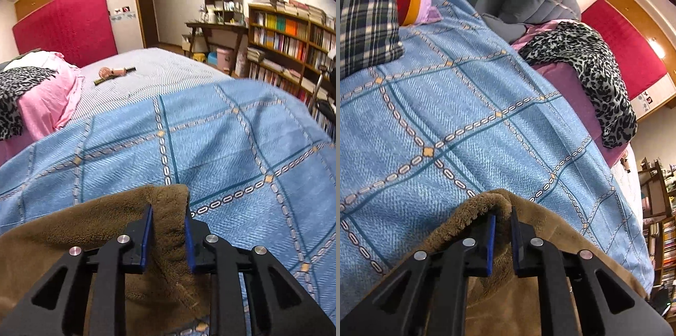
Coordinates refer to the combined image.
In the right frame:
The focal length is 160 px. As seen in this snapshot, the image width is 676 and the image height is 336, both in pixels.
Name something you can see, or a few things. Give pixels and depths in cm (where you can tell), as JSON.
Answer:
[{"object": "brown fleece pants", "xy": [531, 297]}, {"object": "bedspread", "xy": [427, 116], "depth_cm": 17.0}, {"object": "plaid pillow", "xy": [347, 44]}]

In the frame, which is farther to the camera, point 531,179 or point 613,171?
point 613,171

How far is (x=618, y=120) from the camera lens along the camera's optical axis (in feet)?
1.965

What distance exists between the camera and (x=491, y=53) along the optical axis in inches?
10.88

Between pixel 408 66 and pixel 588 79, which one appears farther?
pixel 588 79

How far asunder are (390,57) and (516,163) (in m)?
0.265

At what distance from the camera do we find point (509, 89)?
269mm

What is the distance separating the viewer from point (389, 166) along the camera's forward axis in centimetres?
12.2

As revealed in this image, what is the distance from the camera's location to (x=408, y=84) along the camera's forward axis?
166 mm

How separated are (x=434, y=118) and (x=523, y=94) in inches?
7.09

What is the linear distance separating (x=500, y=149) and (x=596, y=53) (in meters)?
0.832

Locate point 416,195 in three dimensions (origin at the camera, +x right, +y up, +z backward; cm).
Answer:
(-8.5, -2.5, -13.0)

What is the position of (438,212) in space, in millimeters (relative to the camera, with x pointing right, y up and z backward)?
(-66, -42, -138)

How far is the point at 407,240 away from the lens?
11.2 centimetres

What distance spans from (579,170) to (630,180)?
139.8 centimetres

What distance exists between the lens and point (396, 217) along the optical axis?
11.3cm

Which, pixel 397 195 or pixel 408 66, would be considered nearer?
pixel 397 195

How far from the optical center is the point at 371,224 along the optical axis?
0.096 metres
